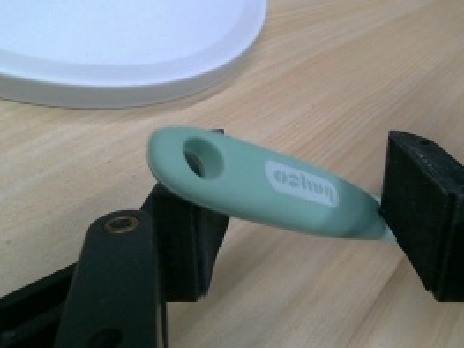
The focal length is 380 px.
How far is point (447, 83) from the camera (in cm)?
30.2
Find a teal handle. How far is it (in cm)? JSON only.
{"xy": [232, 175], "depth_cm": 7.9}
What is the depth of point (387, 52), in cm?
28.3
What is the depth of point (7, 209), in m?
0.114
